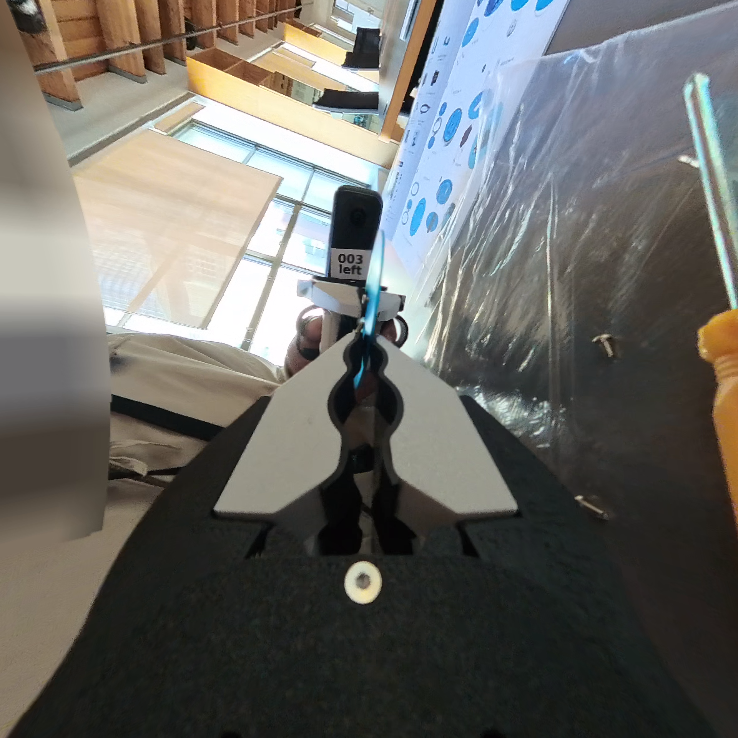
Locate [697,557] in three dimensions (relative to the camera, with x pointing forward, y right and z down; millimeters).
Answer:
(69, 74, 42)

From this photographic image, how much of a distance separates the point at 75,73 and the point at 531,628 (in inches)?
188.72

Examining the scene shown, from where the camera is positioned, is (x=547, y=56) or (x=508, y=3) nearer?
(x=547, y=56)

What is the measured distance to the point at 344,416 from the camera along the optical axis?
0.11 m

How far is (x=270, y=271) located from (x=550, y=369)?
2978 mm

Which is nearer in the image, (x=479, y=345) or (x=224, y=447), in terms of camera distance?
(x=224, y=447)

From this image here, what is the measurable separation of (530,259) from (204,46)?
700.6cm

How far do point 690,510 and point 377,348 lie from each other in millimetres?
96

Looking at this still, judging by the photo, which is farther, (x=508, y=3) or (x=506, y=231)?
(x=508, y=3)

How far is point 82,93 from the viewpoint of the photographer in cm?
285.2

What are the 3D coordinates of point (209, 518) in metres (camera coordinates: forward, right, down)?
(0.063, -0.032, 0.030)

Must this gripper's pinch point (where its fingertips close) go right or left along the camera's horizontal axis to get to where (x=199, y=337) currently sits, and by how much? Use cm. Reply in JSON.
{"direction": "left", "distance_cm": 116.1}

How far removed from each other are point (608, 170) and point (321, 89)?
19.204ft

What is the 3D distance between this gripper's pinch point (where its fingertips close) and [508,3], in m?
0.29

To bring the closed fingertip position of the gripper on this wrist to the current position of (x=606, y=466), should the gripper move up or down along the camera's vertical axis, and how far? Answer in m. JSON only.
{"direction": "down", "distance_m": 0.044}

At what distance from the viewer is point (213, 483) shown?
2.75 inches

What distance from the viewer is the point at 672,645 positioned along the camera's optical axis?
0.07 metres

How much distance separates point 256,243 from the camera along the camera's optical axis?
298.4 centimetres

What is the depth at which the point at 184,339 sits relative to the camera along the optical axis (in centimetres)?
40.0

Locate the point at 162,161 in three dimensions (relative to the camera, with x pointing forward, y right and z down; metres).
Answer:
(2.882, -1.923, -1.930)

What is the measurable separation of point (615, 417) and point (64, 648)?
0.943 ft

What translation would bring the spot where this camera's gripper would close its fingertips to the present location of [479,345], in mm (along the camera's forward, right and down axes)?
(18, 62, 2)

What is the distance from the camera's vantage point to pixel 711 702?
0.206 feet

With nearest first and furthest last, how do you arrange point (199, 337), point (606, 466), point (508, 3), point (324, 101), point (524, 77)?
point (606, 466), point (524, 77), point (508, 3), point (324, 101), point (199, 337)

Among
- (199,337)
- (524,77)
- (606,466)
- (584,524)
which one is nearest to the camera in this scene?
(584,524)

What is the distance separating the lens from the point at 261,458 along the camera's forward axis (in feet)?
0.25

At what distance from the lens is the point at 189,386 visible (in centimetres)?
32.8
